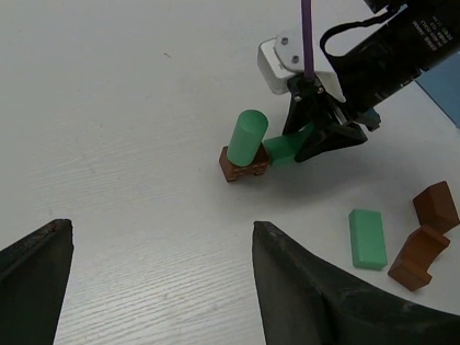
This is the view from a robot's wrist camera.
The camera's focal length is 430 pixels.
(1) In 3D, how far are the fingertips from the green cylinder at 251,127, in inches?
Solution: About 10.8in
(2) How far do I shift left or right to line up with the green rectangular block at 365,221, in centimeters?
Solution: Right 20.4cm
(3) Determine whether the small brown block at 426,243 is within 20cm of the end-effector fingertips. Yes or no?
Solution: No
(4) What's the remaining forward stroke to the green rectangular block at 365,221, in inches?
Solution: About 6.8in
